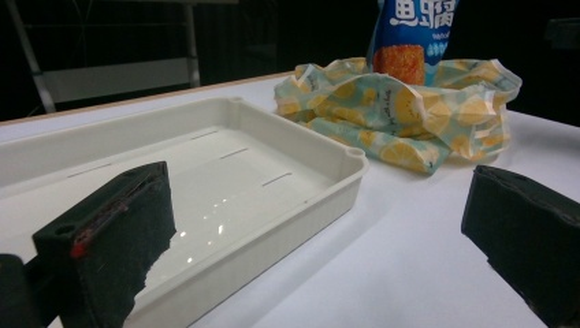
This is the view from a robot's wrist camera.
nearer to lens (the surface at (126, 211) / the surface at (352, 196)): The surface at (126, 211).
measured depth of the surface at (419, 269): 19.0 centimetres.
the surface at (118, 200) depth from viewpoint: 6.8 centimetres.
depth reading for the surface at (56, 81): 140.1 centimetres.
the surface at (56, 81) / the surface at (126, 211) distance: 175.5 centimetres.
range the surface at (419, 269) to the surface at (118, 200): 18.3 centimetres.
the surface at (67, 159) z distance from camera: 25.3 centimetres.
